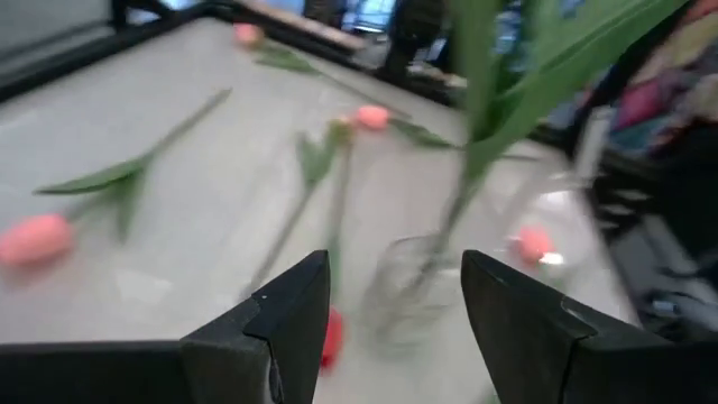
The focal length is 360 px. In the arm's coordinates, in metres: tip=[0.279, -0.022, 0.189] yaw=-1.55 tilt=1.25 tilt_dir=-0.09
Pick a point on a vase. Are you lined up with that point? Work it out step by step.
Vase: pixel (410, 285)
Where the gripper would land if it went straight down: below the image
Error right in the image ≈ 0.055 m
Error up in the image ≈ 0.079 m
Image right, in the arm's axes = (cos(yaw), sin(yaw)) = (cos(-1.55), sin(-1.55)) = (0.021, -1.000)
Image up, in the arm's axes = (-sin(yaw), cos(yaw)) = (1.000, 0.021)
Move = error right × image right + error up × image up = 0.055 × (0.021, -1.000) + 0.079 × (1.000, 0.021) = (0.080, -0.053) m
Goal = tip + move = (0.279, -0.022) + (0.080, -0.053) = (0.359, -0.075) m
Distance to move = √(0.080² + (-0.053)²) = 0.096 m
Lined up (within 0.02 m)? 0.096 ≥ 0.02, so no
